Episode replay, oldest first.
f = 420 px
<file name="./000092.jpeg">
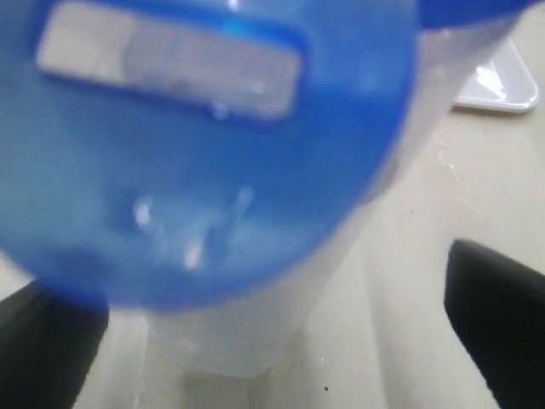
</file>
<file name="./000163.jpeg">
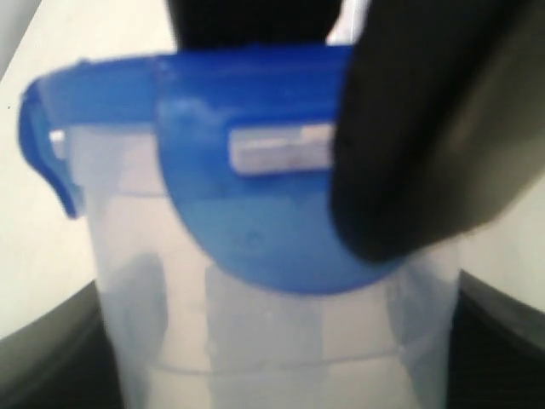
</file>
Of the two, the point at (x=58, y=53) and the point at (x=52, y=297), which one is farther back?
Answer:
The point at (x=58, y=53).
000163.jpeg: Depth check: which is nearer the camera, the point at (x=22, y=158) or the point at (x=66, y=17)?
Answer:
The point at (x=22, y=158).
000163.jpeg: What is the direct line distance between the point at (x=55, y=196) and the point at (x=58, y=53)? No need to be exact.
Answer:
167 mm.
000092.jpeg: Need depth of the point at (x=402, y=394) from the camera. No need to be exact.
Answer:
175 mm.
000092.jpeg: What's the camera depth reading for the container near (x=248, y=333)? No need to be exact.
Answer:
183 mm.
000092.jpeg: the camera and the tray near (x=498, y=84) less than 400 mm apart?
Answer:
Yes.
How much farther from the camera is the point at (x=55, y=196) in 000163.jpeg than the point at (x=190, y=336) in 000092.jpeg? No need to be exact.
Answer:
156 mm.
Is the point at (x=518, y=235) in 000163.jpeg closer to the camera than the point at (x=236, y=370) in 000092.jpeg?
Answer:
No.
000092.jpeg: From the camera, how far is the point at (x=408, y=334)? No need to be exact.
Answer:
191 mm.
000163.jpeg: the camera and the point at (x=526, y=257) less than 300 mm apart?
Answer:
Yes.
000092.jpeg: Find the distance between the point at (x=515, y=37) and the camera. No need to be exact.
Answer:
361 mm.
